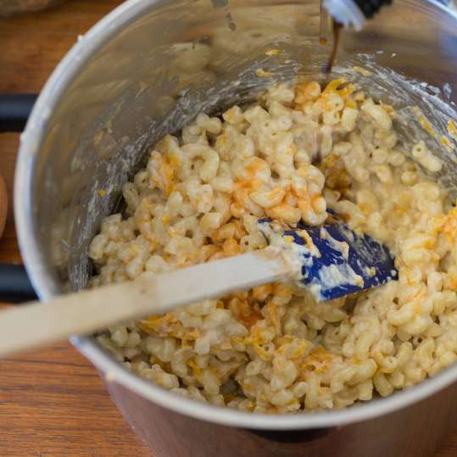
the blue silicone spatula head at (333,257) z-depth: 558 millimetres
